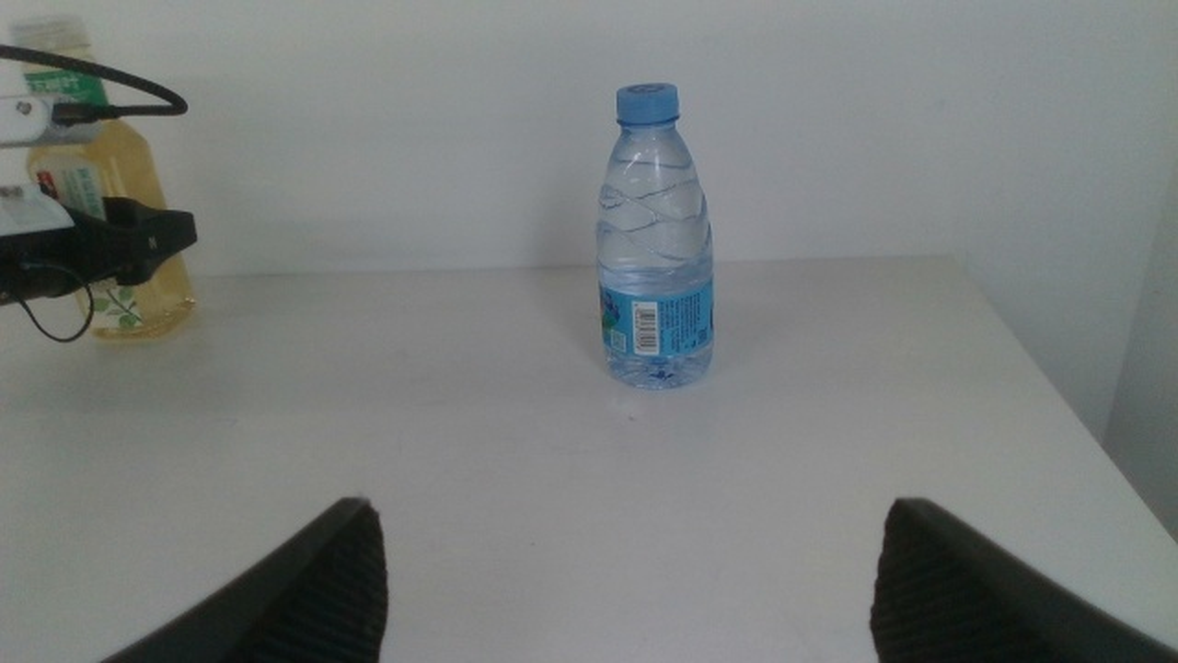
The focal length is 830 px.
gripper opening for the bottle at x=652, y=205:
2.5 inches.
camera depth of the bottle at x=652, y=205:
17.5 inches.
